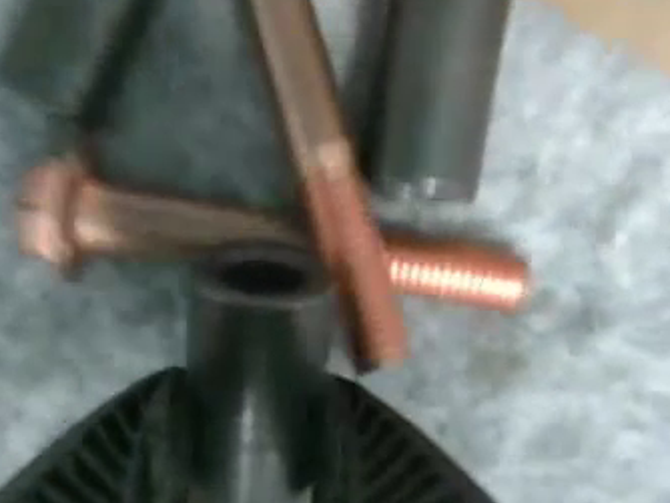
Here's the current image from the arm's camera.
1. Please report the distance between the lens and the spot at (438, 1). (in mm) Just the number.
124
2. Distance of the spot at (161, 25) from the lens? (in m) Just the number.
0.138
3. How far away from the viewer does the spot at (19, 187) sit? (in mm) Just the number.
137
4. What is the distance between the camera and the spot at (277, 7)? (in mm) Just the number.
125
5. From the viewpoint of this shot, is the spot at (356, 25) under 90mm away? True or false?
false
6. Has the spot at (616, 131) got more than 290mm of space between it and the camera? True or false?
false
